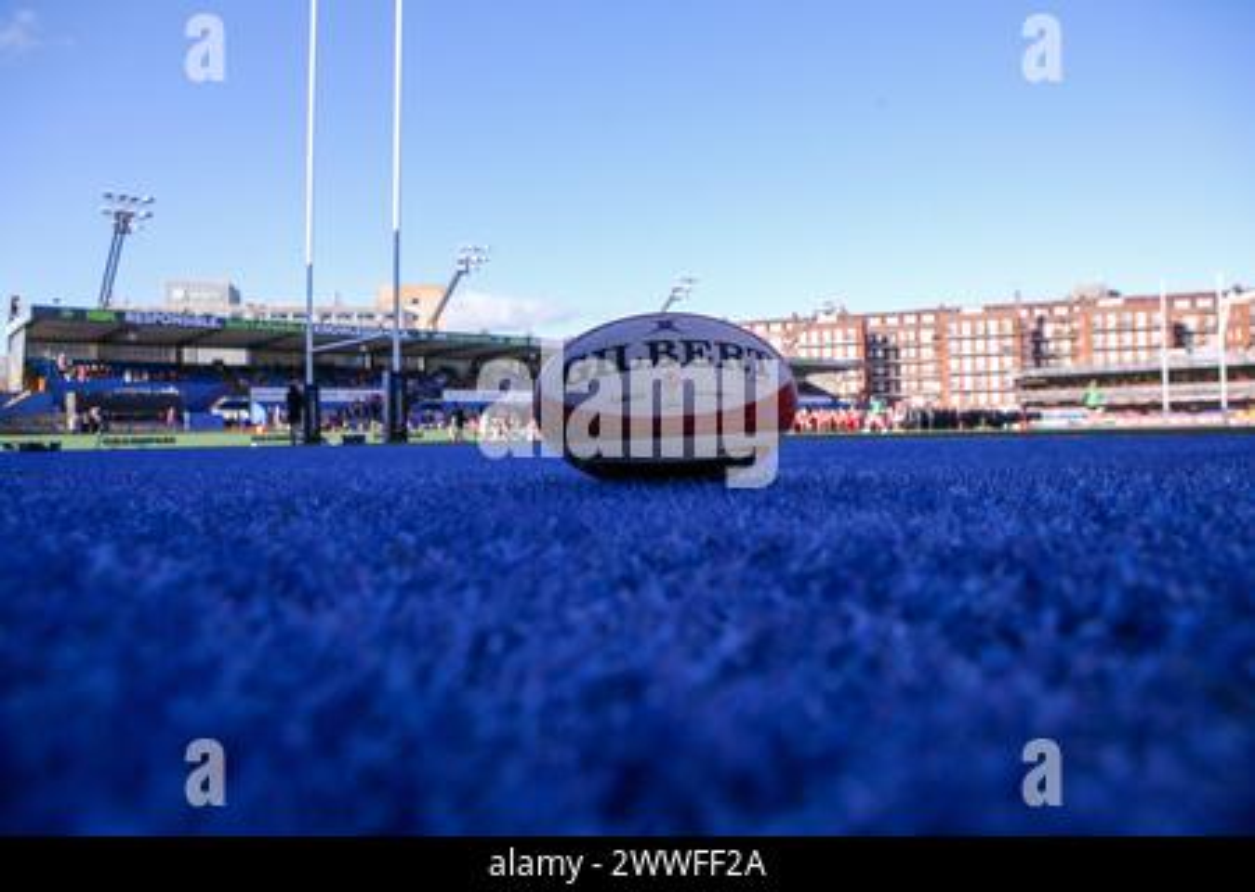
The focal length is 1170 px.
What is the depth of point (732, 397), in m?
1.259
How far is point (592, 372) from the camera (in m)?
1.279
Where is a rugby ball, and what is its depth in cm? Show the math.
Pixel: (665, 397)
Edge pixels: (536, 402), (796, 391)
Span in pixels = sqrt((796 - 536)^2 + (402 - 391)^2) = 260 px
True span ≈ 28.0 cm
Distance = focal length * true span / span in pixels = 1170 * 28.0 / 260 = 126.0 cm
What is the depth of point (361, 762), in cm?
86.2
